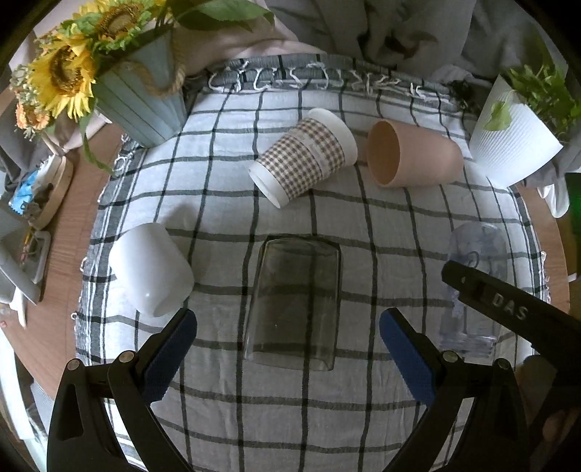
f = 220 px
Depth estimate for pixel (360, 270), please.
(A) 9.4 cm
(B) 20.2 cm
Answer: B
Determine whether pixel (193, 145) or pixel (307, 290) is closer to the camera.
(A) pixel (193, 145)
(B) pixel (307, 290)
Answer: B
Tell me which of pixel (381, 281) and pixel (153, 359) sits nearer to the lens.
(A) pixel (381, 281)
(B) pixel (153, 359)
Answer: B
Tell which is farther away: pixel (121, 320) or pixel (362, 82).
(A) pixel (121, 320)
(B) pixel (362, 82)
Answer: B
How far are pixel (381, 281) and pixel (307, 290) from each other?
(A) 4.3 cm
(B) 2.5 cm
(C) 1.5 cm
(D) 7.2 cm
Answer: D
